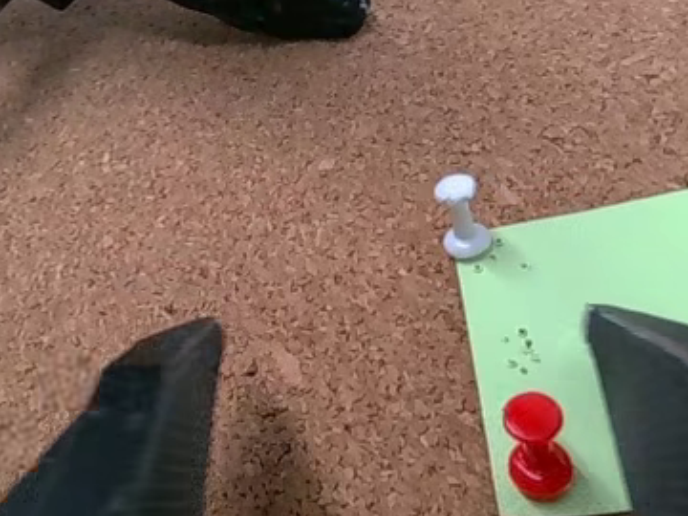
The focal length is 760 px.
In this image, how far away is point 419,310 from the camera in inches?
4.73

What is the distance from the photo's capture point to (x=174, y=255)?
0.138 meters

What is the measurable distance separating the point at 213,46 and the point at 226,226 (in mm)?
64

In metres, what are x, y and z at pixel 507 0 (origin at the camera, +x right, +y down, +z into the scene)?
(0.038, -0.060, 0.176)

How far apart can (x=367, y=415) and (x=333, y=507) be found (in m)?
0.014

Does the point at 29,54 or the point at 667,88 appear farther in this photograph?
the point at 29,54

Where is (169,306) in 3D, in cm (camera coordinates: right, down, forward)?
(-3.0, 0.8, 12.9)

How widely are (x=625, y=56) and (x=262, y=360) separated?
9.7cm

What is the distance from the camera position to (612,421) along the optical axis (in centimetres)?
9.9

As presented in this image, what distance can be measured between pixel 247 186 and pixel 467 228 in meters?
0.047

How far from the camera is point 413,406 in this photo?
109mm

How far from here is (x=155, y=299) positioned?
0.431 feet

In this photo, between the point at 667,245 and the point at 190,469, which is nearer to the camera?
the point at 190,469

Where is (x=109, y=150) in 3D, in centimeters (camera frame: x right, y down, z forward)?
(-5.1, -2.3, 16.3)

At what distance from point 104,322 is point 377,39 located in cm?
9.1

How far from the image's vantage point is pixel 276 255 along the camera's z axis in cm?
13.3

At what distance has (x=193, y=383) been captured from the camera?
90mm

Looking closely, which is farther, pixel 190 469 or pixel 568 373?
pixel 568 373

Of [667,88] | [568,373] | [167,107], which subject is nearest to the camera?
[568,373]

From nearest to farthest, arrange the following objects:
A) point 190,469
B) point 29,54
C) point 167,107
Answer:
point 190,469
point 167,107
point 29,54

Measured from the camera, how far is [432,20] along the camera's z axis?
0.575ft

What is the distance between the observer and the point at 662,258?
0.389 feet

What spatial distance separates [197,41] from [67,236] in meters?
0.067
